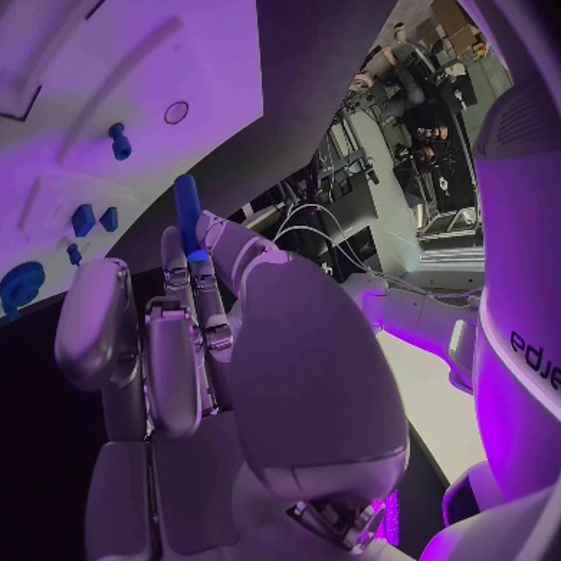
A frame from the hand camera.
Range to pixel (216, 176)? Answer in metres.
Roughly 0.303 m.
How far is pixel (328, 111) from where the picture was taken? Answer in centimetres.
Roughly 31.4 cm.
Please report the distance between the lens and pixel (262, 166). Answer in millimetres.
Roughly 398 mm.
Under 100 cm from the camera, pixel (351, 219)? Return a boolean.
False
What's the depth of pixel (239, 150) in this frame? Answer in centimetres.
Roughly 27.3 cm.
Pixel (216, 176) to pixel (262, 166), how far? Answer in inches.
Roughly 5.2 in.
